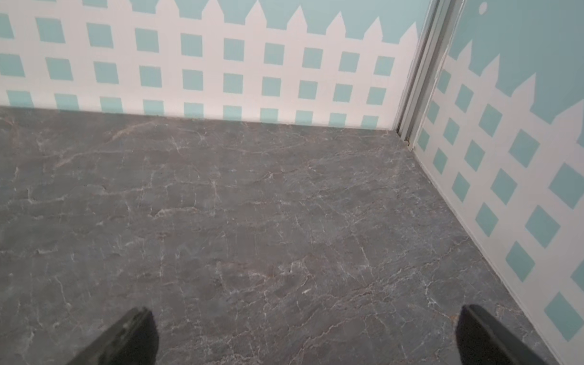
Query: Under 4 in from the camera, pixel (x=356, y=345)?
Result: No
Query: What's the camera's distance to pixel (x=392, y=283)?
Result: Approximately 11.8 in
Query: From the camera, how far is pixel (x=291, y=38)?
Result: Approximately 18.2 in
